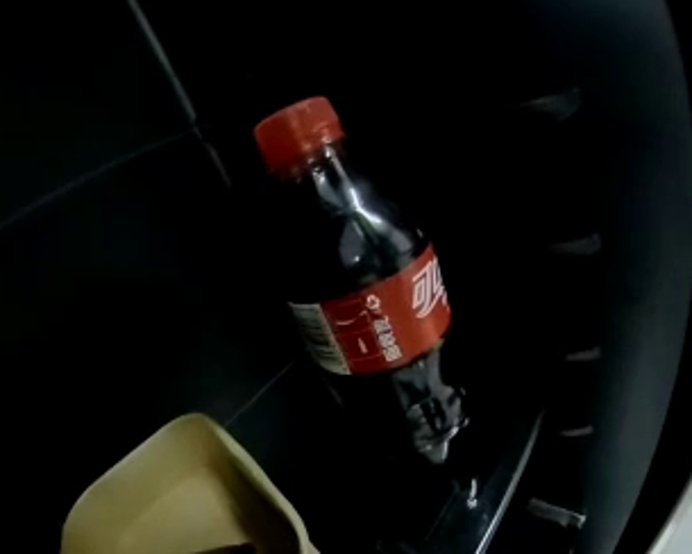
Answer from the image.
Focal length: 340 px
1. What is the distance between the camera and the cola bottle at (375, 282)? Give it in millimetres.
The camera is 108mm from the cola bottle at (375, 282).
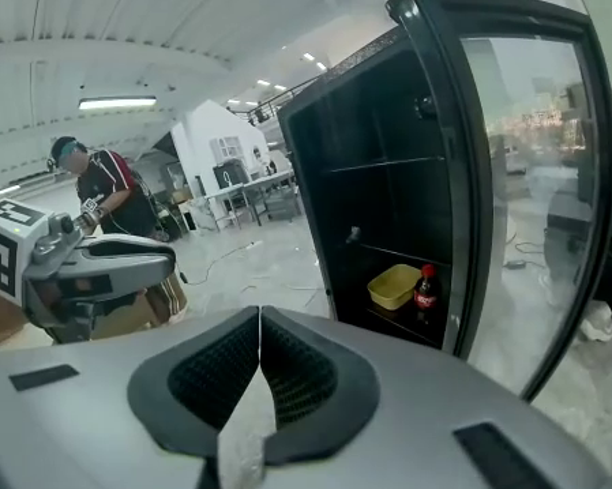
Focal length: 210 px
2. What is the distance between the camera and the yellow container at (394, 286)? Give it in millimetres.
The camera is 577mm from the yellow container at (394, 286).
